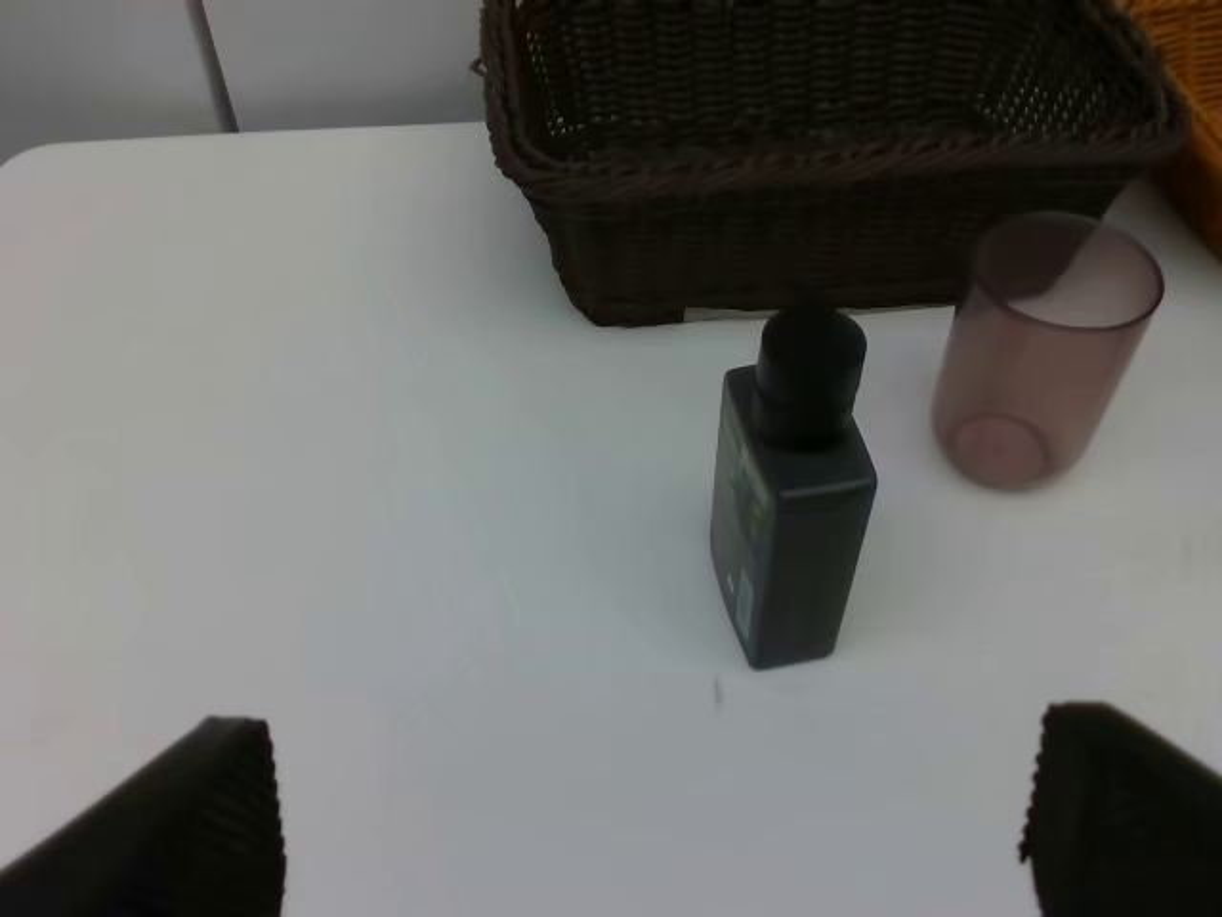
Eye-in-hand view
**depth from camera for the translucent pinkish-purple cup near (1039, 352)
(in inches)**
16.6 inches

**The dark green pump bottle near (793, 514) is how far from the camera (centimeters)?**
36.0 centimeters

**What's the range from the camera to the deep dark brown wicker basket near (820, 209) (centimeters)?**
49.1 centimeters

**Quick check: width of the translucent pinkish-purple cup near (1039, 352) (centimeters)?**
6.4 centimeters

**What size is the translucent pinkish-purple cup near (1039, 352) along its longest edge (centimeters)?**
11.2 centimeters

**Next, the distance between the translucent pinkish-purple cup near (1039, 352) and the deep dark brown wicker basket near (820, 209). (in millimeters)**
117 millimeters

